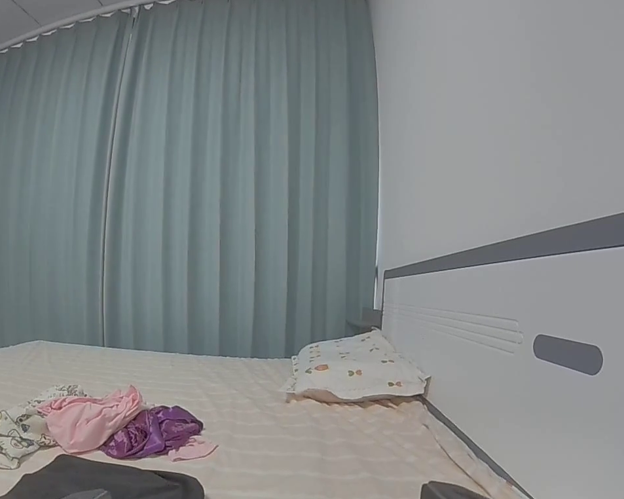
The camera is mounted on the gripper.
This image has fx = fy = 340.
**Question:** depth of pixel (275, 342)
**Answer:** about 1.93 m

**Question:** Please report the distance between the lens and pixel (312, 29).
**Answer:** about 2.18 m

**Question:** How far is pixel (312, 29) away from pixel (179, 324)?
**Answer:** about 2.12 m

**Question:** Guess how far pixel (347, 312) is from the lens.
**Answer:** about 1.98 m

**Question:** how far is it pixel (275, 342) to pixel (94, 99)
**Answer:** about 2.10 m

